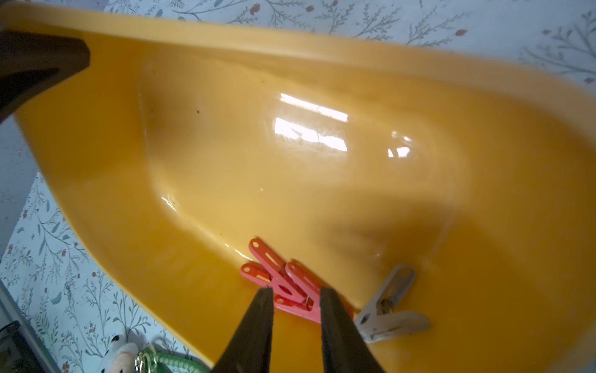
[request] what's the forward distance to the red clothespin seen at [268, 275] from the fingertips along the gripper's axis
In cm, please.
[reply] 5.3 centimeters
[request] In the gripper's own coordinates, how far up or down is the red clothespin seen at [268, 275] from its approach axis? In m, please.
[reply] 0.045 meters down
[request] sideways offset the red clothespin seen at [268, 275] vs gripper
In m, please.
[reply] 0.022 meters left
